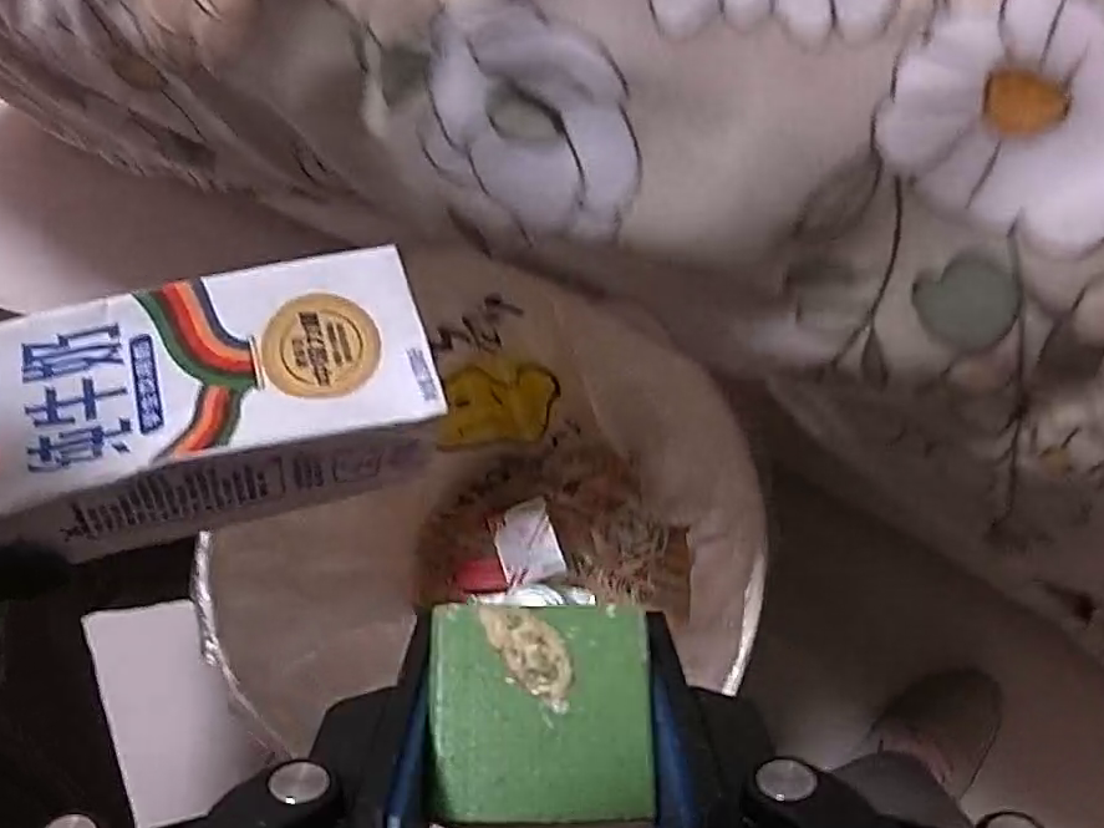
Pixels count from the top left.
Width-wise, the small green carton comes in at 3cm.
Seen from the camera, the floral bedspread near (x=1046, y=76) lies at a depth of 8cm.
